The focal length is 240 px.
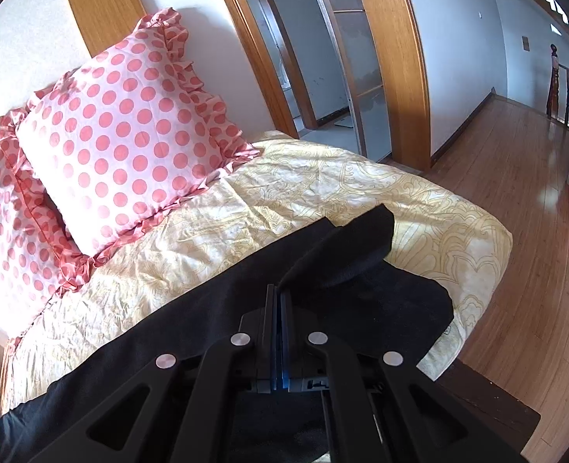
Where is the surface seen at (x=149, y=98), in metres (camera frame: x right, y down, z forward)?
(-0.240, -0.238, 0.332)

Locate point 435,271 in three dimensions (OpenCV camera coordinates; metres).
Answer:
(0.137, 0.036, 0.185)

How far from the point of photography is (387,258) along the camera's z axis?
213 mm

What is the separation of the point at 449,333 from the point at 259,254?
0.200 meters

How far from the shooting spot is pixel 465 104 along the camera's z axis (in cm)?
148.5

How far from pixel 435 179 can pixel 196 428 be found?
1.677 meters

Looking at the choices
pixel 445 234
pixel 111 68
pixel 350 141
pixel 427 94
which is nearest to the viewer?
pixel 445 234

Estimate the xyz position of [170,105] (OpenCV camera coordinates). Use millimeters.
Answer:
(-206, -229, 358)

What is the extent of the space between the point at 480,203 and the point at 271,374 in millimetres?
1558

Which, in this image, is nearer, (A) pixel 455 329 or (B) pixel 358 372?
(B) pixel 358 372

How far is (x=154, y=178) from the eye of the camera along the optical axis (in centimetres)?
37.9

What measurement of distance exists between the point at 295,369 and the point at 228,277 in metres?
0.181

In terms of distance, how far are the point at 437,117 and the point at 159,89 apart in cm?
161.2

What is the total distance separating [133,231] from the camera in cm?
41.6

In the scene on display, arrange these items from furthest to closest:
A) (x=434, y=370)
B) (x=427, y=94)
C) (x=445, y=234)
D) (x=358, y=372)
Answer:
(x=427, y=94) → (x=445, y=234) → (x=434, y=370) → (x=358, y=372)

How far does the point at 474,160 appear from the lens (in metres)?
1.313

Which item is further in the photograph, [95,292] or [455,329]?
[95,292]

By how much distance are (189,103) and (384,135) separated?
1.427 m

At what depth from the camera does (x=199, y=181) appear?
431 mm

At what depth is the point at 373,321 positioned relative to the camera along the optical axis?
5.67 inches

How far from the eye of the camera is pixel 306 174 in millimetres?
353

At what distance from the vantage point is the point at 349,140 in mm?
2012

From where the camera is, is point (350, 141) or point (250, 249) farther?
point (350, 141)
